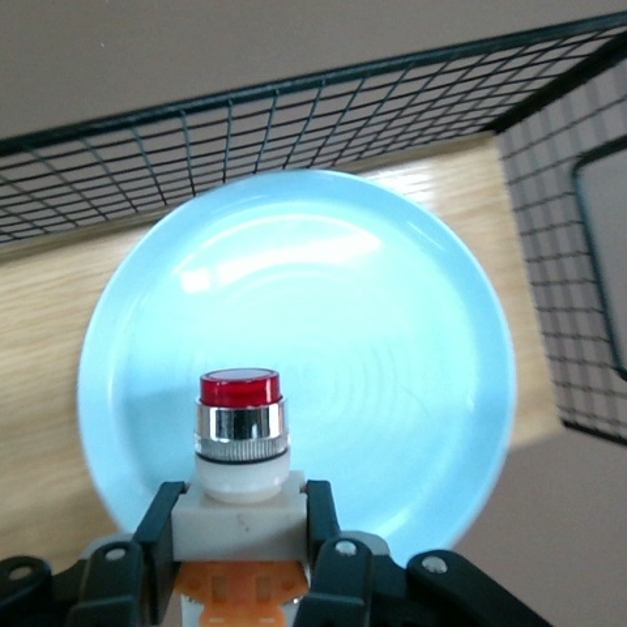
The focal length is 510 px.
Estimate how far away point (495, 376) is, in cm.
24.6
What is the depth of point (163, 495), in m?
0.150
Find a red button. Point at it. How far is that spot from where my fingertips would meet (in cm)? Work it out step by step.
Where the fingertips would meet: pixel (245, 510), depth ~ 16.4 cm
Red button: pixel (234, 388), depth ~ 14.9 cm
Ahead = object depth - fingertip depth = 14.9 - 16.4 = -1.5 cm
Right of the fingertips ~ -0.2 cm
Down from the fingertips ~ -4.2 cm
Straight-line distance = sqrt(ahead**2 + right**2 + down**2) = sqrt((-1.5)**2 + (-0.2)**2 + (-4.2)**2) = 4.5 cm
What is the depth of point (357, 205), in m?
0.232
